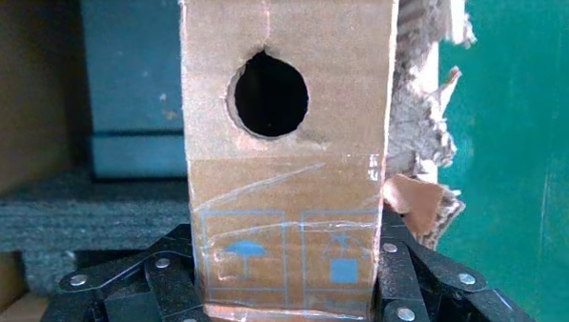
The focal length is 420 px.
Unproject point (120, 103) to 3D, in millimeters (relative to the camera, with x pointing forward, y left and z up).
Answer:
(372, 146, 51)

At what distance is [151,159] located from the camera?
372 mm

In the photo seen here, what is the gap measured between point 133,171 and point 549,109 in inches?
15.38

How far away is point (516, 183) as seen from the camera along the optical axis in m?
0.41

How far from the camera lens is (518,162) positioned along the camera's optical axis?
1.335 ft

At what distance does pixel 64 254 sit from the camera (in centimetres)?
32.5

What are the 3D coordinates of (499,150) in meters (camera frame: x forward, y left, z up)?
(0.403, -0.207, 0.010)

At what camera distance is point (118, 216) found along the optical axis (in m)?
0.32

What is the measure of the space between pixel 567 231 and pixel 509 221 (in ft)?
0.21

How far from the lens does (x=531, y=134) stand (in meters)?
0.40

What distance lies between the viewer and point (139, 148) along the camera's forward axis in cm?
36.9

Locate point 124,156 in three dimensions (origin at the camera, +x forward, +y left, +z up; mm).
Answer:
(369, 143, 4)

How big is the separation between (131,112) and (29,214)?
11.9 centimetres

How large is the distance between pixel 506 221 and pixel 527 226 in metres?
0.02

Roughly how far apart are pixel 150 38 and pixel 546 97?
36.5 cm

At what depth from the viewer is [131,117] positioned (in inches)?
14.73

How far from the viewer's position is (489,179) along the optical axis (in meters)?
0.41

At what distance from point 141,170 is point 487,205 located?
1.102ft
